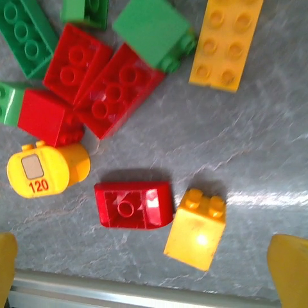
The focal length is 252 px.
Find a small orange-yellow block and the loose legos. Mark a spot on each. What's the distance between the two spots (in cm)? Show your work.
Small orange-yellow block: pixel (196, 227), depth ≈ 16.3 cm
Loose legos: pixel (103, 96), depth ≈ 18.1 cm
Offset in the image plane ≈ 11.0 cm
Depth offset = 18.1 - 16.3 = 1.8 cm
Straight-line distance = √(offset in the image plane² + depth offset²) = √(11.0² + 1.8²) = 11.1 cm
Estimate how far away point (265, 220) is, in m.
0.178
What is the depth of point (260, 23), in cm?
15.5
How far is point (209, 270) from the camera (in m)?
0.200
